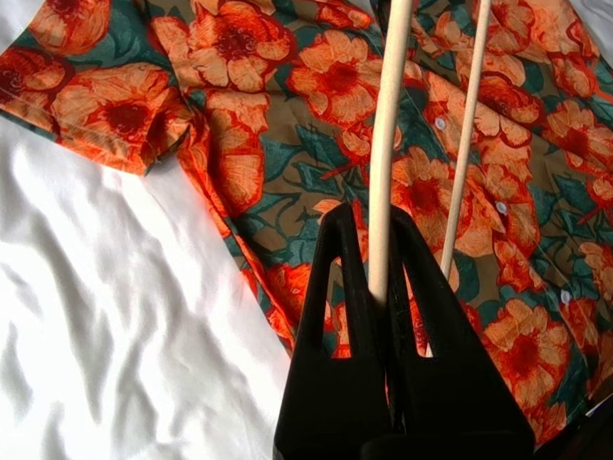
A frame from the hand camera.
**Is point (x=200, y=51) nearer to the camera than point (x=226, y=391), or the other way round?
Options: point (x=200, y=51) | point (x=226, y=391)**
point (x=226, y=391)

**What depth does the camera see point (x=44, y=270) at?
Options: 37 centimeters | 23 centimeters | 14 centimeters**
37 centimeters

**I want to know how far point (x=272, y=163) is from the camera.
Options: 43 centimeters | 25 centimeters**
43 centimeters

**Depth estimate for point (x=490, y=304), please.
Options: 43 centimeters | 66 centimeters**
43 centimeters

